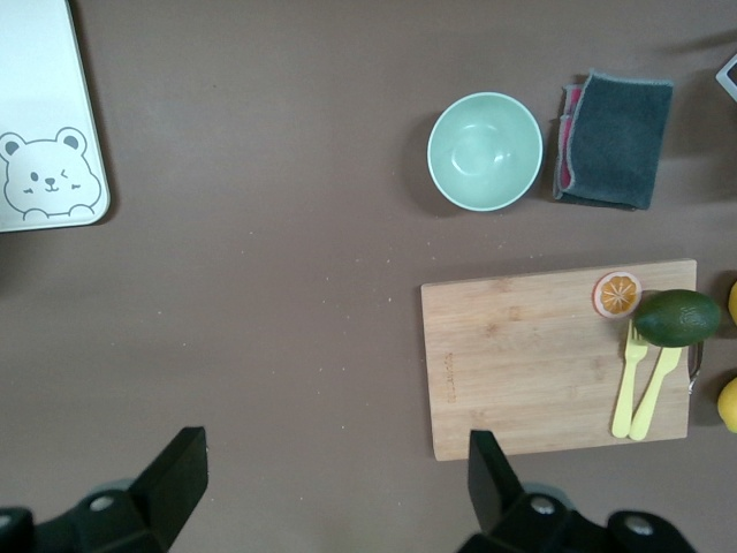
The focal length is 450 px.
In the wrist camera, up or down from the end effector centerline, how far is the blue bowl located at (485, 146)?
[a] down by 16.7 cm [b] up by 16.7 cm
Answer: [b]
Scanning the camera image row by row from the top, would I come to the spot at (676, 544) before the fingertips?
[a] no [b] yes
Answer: [a]
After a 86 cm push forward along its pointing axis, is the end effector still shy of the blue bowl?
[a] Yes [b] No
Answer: [b]
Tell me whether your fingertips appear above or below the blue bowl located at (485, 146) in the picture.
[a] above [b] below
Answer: [b]
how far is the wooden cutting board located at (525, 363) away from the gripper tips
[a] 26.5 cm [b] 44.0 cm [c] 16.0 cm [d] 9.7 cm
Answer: [b]
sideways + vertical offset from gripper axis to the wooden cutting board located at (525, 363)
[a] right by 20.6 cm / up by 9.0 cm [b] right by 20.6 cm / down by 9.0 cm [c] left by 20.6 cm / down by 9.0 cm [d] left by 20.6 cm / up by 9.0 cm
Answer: [b]
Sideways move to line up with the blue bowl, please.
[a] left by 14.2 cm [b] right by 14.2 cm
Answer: [b]
